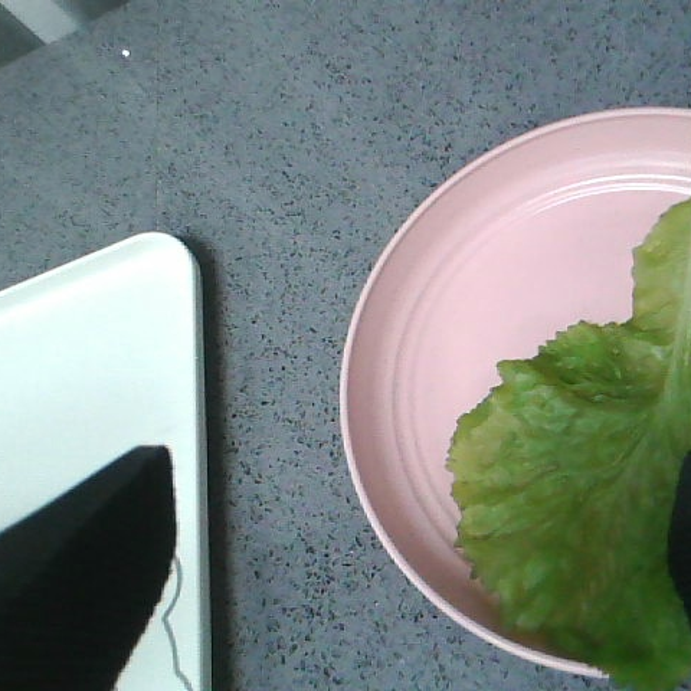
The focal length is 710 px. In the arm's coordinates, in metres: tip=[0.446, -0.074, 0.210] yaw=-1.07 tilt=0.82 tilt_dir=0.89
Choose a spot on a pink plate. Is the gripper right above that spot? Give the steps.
Pink plate: at (514, 252)
Going straight down, the gripper lands at: (571, 555)
Offset right in the picture ≈ -0.018 m
Offset up in the picture ≈ 0.121 m
Picture right, in the arm's axes = (cos(yaw), sin(yaw)) = (cos(-1.07), sin(-1.07)) = (0.480, -0.877)
Picture up, in the arm's axes = (-sin(yaw), cos(yaw)) = (0.877, 0.480)
Move = offset right · picture right + offset up · picture up = -0.018 · (0.480, -0.877) + 0.121 · (0.877, 0.480) = (0.097, 0.074) m
Goal = tip + move = (0.446, -0.074) + (0.097, 0.074) = (0.543, 0.000) m
Length of the move = √(0.097² + 0.074²) = 0.122 m
Lined up (within 0.02 m)? 0.122 ≥ 0.02, so no
